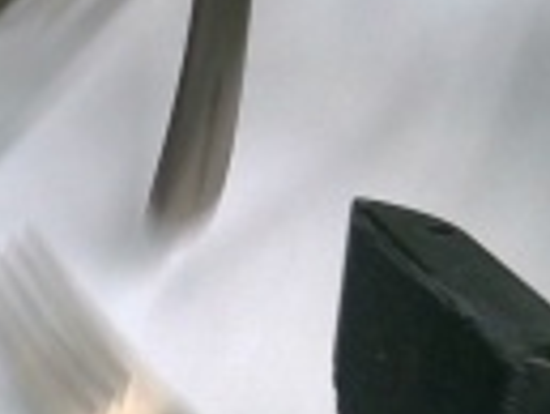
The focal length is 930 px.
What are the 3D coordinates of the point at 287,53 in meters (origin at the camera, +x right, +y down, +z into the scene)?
(0.003, -0.049, 0.306)

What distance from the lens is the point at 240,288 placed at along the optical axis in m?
0.231

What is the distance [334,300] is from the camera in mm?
235

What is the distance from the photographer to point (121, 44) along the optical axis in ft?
0.962

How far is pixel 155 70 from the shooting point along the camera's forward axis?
287mm

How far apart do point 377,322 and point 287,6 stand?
0.244 metres

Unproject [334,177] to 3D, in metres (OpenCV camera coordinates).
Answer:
(0.015, -0.008, 0.267)

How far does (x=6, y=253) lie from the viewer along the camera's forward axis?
0.222m

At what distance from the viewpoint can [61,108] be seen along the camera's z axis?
0.869ft

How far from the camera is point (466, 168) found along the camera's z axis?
0.281m

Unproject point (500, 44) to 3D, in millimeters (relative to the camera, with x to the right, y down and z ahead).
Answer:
(72, -54, 331)

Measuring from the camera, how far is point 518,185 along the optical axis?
27.9 centimetres

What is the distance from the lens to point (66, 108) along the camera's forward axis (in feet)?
0.870

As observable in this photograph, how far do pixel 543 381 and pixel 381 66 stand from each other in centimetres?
24.2
